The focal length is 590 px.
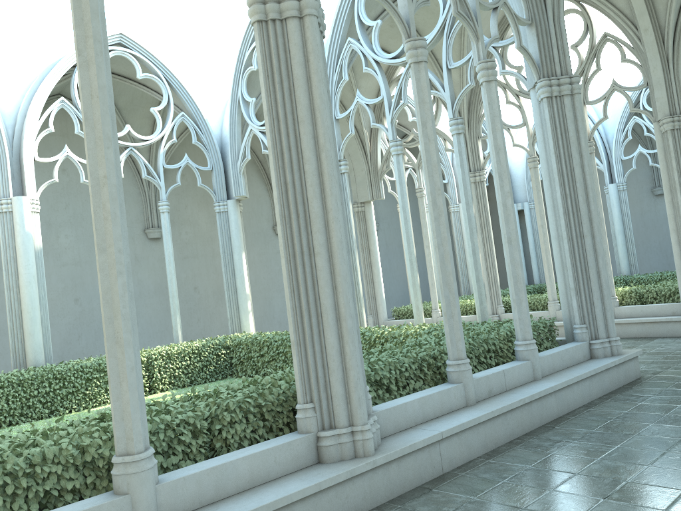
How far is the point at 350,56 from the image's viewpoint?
11.5 m

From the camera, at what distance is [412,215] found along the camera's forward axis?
25.3 metres

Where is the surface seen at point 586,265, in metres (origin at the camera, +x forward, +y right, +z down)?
(7.69, 3.21, 0.13)

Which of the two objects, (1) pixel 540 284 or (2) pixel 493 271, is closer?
(2) pixel 493 271

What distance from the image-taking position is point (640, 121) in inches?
769

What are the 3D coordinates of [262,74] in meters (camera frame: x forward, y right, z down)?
(4.65, -0.62, -1.43)

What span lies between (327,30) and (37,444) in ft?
37.2

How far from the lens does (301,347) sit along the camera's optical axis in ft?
14.9

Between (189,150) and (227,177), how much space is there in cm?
487

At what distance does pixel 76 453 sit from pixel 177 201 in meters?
14.9

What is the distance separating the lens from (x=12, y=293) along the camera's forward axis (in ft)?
35.4

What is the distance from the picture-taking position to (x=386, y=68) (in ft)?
53.1

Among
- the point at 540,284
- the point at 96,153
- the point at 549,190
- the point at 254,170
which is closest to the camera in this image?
the point at 96,153

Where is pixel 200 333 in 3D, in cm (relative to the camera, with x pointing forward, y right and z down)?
(1790, -425, 235)

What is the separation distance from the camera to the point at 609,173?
20.4m

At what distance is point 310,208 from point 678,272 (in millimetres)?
9331

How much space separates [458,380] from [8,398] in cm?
781

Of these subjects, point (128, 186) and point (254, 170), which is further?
point (254, 170)

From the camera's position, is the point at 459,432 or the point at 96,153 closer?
the point at 96,153

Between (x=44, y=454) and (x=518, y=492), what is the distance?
3.24 metres

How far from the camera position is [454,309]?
5.83 meters

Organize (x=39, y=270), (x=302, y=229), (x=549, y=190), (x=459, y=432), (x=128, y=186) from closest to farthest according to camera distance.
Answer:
1. (x=302, y=229)
2. (x=459, y=432)
3. (x=549, y=190)
4. (x=39, y=270)
5. (x=128, y=186)

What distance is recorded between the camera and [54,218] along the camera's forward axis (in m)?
15.5
